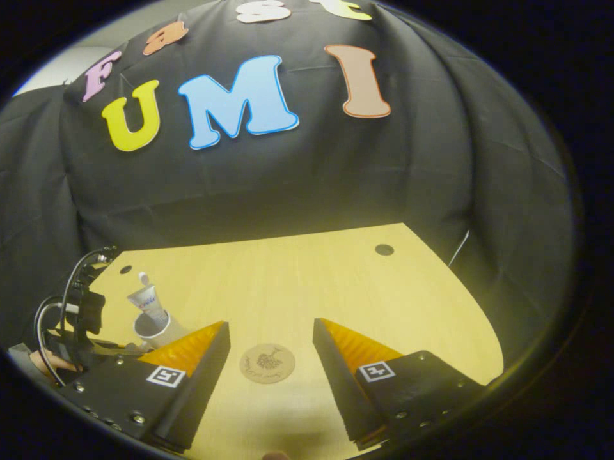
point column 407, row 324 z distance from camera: 12.2 inches.
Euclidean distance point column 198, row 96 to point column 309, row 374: 33.1 inches.
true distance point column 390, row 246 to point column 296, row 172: 14.4 inches.
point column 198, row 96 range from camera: 18.0 inches.
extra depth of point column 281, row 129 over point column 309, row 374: 11.4 inches.
